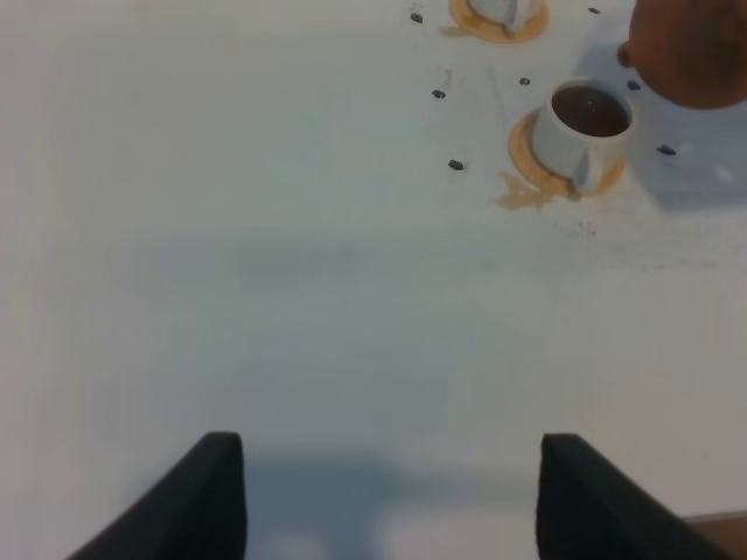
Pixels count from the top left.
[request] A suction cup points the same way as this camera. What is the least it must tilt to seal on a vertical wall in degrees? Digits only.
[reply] 57
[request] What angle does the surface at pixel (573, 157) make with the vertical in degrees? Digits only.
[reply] 3
